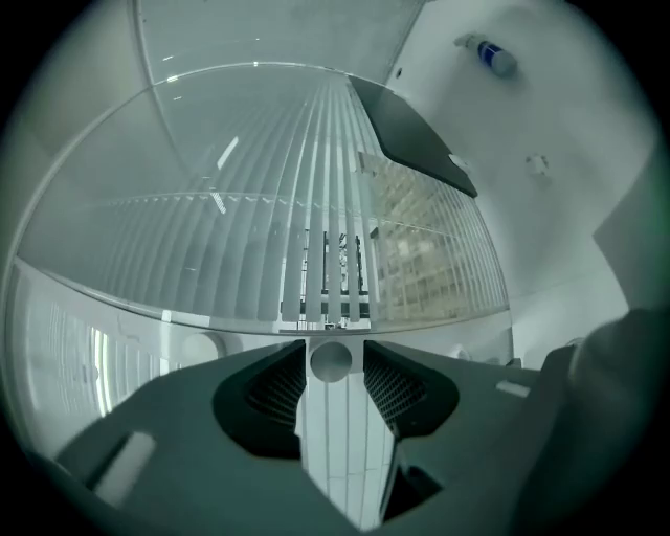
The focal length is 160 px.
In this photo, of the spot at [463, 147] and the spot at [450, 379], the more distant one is the spot at [463, 147].
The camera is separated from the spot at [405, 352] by 0.070 metres.
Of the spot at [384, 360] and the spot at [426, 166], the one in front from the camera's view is the spot at [384, 360].
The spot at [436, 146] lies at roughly 0.275 metres from the camera.
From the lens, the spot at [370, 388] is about 0.085 metres away.
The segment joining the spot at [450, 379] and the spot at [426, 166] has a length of 0.288 metres.
